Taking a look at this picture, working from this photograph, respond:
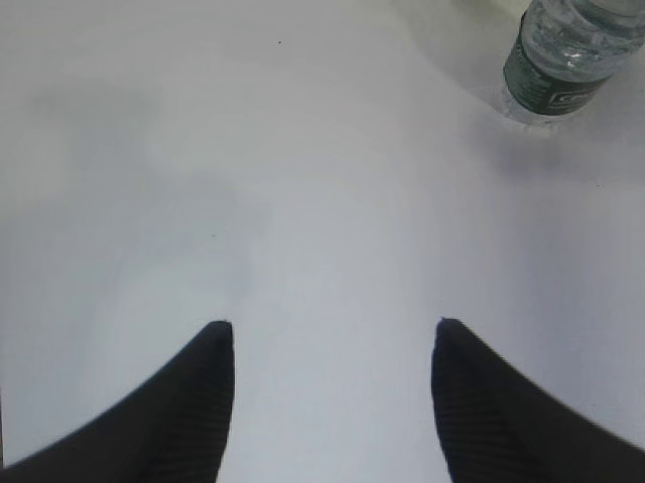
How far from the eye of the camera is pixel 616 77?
345mm

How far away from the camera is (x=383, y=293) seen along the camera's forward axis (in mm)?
357

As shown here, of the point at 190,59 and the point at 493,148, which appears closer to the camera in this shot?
the point at 493,148

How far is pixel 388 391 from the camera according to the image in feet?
1.143

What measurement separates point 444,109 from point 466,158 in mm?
40

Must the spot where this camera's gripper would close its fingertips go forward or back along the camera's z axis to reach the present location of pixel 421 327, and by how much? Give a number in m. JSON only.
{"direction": "forward", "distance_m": 0.229}

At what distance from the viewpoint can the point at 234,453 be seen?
36.5 centimetres

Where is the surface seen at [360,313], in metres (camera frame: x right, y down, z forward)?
(0.027, 0.065, 0.359)

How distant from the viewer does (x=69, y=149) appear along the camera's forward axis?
425 mm

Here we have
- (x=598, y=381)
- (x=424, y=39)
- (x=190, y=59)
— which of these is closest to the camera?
(x=598, y=381)

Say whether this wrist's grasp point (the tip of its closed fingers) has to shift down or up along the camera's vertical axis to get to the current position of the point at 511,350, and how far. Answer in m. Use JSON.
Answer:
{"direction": "down", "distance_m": 0.053}

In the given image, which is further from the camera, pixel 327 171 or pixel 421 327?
pixel 327 171

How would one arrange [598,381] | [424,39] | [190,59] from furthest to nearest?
[190,59]
[424,39]
[598,381]

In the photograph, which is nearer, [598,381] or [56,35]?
[598,381]

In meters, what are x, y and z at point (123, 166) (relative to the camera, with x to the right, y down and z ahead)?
(-0.165, -0.048, 0.413)

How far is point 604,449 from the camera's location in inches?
2.72

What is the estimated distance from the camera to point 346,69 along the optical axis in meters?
0.385

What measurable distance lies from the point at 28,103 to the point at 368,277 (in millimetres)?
334

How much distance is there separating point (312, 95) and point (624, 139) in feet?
0.728

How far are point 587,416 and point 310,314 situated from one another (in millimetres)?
193

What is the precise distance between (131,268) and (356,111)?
218 mm

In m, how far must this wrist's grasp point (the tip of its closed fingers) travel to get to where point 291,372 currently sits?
0.257

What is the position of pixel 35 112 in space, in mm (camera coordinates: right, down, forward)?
(-251, -98, 436)

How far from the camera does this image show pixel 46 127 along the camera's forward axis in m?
0.432

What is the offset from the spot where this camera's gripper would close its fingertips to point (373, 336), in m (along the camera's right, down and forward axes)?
(0.034, 0.049, 0.235)

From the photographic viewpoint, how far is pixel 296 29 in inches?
15.64

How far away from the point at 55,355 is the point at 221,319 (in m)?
0.144
